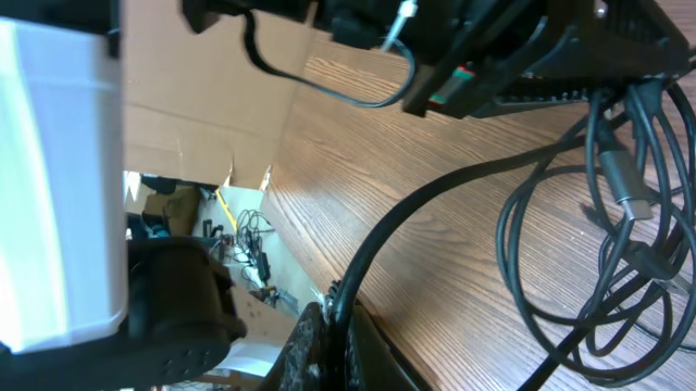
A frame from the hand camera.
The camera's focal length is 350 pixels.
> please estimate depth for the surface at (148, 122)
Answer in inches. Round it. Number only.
29
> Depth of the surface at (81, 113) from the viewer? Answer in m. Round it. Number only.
0.13
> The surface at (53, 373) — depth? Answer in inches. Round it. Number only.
8
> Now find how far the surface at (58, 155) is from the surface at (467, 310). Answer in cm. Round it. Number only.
45
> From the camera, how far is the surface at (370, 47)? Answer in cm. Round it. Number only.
14
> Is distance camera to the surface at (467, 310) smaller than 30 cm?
nope
